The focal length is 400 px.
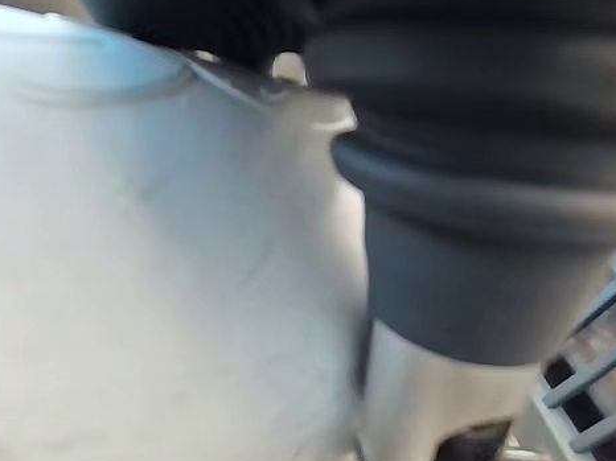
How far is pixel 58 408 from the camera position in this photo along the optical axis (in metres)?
0.05

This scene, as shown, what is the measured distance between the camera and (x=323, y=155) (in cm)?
7.4

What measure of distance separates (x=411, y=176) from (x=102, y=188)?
43mm

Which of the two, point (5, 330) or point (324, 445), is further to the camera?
point (324, 445)

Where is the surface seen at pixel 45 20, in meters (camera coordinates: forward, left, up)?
(0.061, 0.040, 0.032)

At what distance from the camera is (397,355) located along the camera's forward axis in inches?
2.47

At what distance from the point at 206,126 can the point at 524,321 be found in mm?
56

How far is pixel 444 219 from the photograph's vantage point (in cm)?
5.0

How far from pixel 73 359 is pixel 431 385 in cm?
5.0

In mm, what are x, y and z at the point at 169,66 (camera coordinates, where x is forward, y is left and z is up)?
(61, 21, 25)

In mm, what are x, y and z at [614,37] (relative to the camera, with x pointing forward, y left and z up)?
(37, -29, 18)

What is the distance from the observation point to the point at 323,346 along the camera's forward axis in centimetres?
6.7

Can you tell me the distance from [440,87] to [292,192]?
3.6 cm

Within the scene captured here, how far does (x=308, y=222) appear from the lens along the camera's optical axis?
72mm

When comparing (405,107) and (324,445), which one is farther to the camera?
(324,445)

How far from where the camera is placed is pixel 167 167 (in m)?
0.06

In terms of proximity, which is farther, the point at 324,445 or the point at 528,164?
the point at 324,445

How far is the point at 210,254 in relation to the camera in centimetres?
6.2

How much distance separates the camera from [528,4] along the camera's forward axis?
0.121 feet

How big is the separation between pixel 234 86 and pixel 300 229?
0.03 m

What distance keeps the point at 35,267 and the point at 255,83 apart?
1.71 inches
